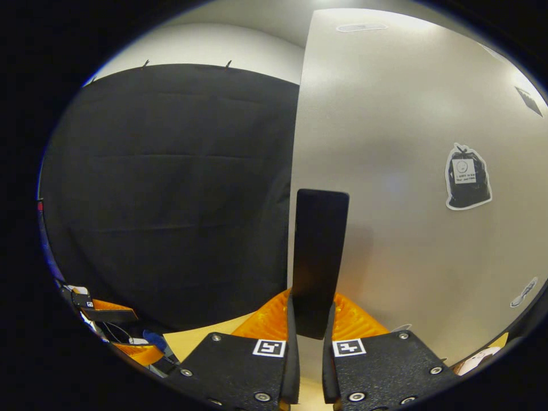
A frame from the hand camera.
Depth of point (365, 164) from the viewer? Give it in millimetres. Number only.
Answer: 126
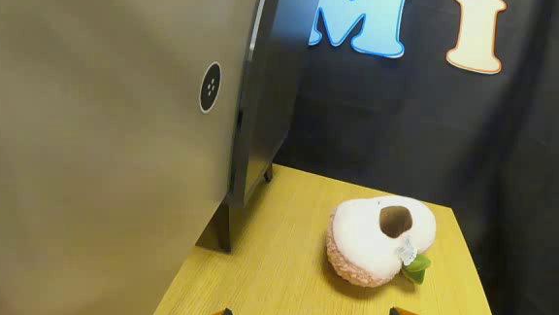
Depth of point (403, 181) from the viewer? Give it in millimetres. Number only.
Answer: 822
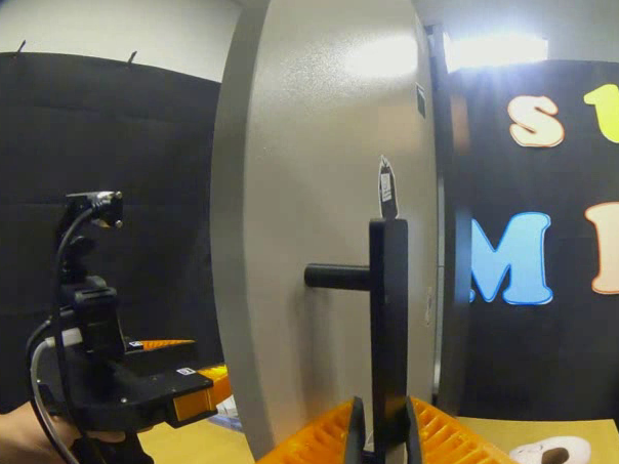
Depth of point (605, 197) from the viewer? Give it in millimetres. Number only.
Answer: 671
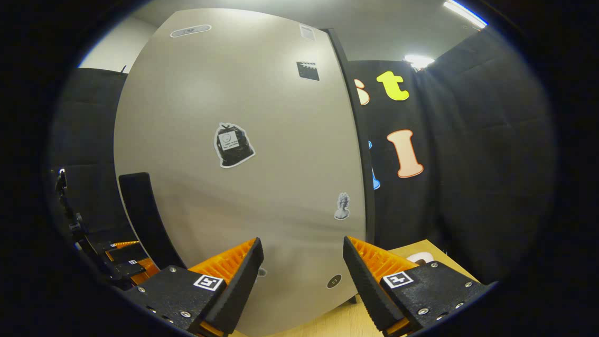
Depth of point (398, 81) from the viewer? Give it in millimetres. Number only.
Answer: 881
